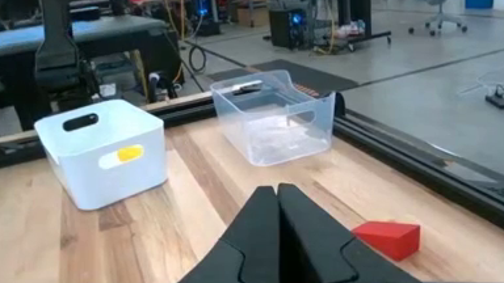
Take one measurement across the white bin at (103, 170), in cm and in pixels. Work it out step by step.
Actual span: about 14.0 cm
Edges: (54, 170), (163, 127)
Span in the image = sqrt((163 - 54)^2 + (170 - 127)^2) = 117 px
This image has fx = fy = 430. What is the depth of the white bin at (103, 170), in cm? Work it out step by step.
Depth = focal length * actual span / span in the image = 430 * 14.0 / 117 = 51.5 cm
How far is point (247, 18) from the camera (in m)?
5.332
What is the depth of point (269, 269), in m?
0.064
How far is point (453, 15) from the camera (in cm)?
524.3
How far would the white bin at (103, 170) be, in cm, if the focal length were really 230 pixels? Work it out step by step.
Depth = focal length * actual span / span in the image = 230 * 14.0 / 117 = 27.5 cm
